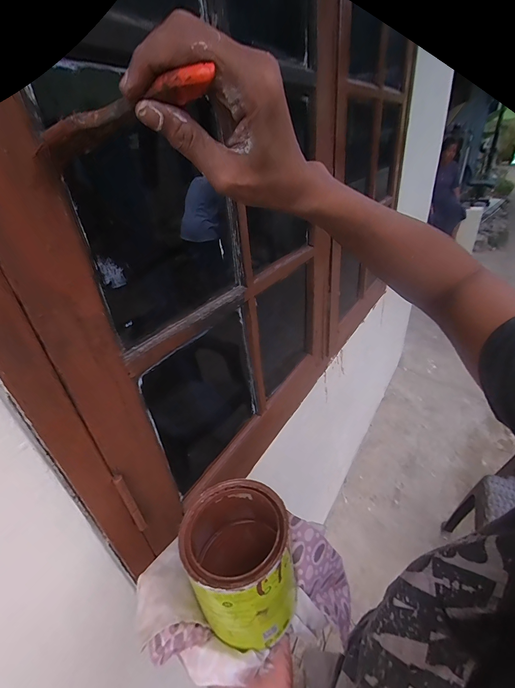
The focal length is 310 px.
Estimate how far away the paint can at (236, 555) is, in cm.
31.7
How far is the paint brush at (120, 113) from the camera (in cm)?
19.0
